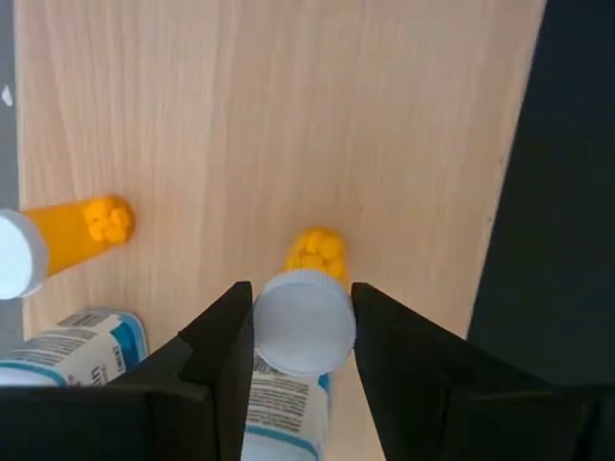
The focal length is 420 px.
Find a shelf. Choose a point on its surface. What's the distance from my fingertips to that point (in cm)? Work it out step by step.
Where the fingertips would meet: pixel (305, 307), depth ≈ 11.0 cm
Shelf: pixel (277, 128), depth ≈ 15.2 cm
Ahead = object depth − fingertip depth = 15.2 − 11.0 = 4.2 cm
Right of the fingertips ≈ -0.6 cm
Down from the fingertips ≈ -5.8 cm
Straight-line distance = √(ahead² + right² + down²) = √(4.2² + (-0.6)² + (-5.8)²) = 7.2 cm
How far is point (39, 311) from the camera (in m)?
0.188
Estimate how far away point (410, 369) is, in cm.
7.3
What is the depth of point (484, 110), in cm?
13.6
